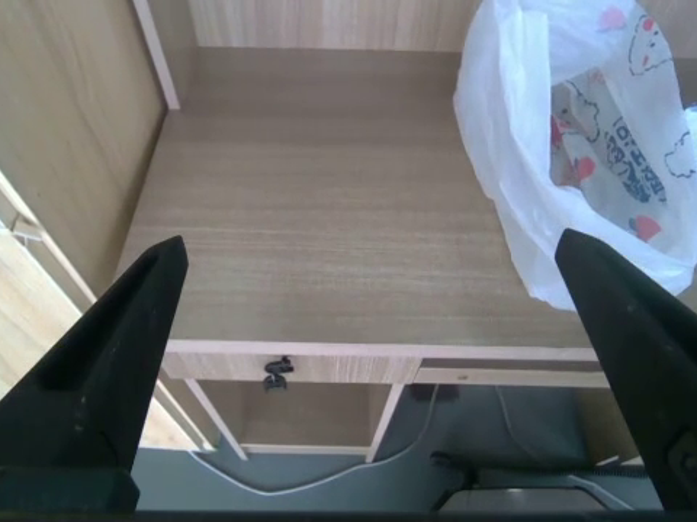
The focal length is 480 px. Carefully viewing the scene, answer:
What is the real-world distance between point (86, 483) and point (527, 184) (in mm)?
415

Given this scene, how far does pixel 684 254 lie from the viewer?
380 mm

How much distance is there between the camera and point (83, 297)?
1.522 feet

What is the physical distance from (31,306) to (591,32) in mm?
651

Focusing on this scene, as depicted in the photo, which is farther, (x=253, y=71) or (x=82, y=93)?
(x=253, y=71)

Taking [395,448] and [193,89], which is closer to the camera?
[193,89]

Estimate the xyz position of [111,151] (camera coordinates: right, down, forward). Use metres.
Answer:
(-0.245, -0.112, 0.485)

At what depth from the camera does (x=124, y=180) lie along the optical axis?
517 millimetres

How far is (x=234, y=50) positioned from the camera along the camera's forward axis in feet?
2.256

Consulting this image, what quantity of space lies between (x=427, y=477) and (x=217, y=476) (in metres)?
0.448

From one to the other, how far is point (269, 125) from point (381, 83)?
17.1 cm

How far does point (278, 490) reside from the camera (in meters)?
1.000

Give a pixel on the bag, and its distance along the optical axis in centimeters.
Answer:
[596,147], 55.0 centimeters

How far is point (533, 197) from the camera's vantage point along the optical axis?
42.2cm

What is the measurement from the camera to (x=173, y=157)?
0.560m

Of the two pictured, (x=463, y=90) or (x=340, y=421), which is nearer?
(x=463, y=90)

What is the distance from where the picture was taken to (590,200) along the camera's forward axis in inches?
20.48

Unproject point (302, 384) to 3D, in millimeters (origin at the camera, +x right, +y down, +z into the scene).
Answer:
(-100, 261, 1008)
